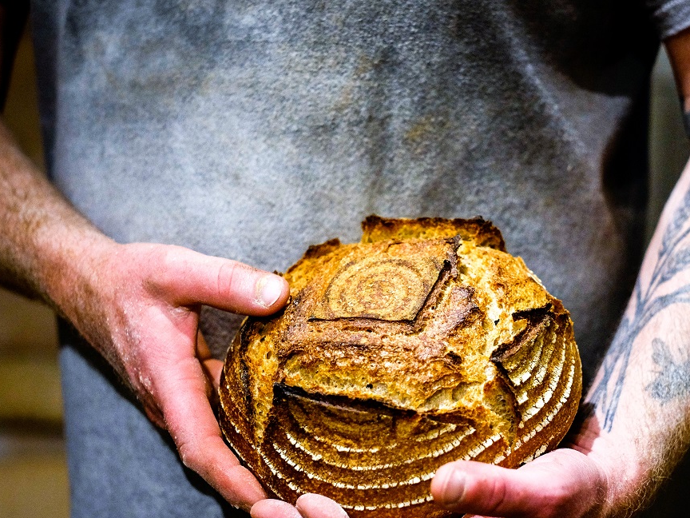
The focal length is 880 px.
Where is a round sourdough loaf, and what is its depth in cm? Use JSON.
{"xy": [400, 369], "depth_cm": 47.1}
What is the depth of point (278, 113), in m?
0.573
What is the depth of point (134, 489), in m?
0.616
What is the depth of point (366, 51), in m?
0.568
